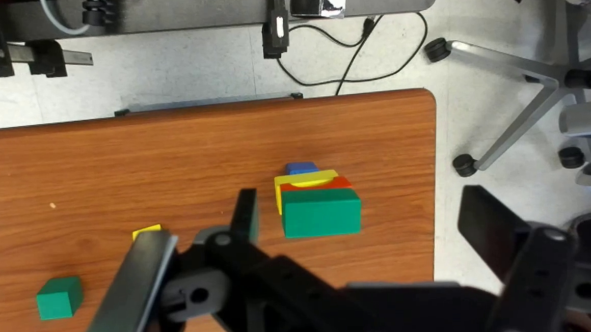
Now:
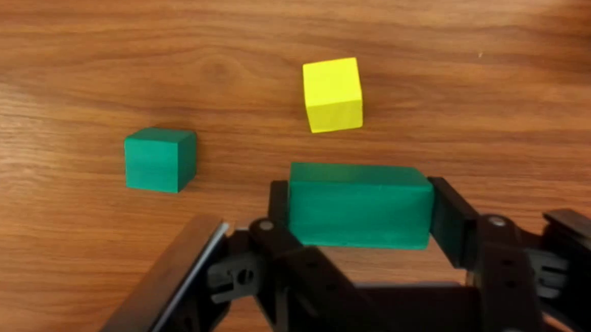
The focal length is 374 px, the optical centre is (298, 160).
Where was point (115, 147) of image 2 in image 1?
[30, 293]
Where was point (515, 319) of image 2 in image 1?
on the gripper
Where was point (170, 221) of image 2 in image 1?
[73, 327]
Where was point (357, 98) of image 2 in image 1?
hidden
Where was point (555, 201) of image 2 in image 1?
hidden
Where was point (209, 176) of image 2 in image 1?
[92, 297]
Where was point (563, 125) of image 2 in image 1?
[269, 236]
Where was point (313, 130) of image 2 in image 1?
hidden
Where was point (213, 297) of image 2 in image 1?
on the gripper
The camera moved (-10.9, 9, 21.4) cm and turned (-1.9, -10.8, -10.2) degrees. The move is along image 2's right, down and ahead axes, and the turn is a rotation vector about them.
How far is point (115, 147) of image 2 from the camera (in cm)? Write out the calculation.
In image 1: (30, 293)
Lens distortion: small
Without the rotation = (30, 293) rotated by (1.9, 10.8, 10.2) degrees = (111, 228)
Parallax in y = 228 - 147 = 81 px
Pixels from centre = 228 - 160 = 68 px
Depth = (focal length * move down - pixels from centre * move ahead) / parallax = (374 * 9 - 68 * 21.4) / 81 = (3366 - 1455.2) / 81 = 1910.8 / 81 = 23.6 cm
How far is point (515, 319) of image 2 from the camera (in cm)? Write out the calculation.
In image 1: it moves with the camera, so can't triangulate
Depth ≈ 7.5 cm
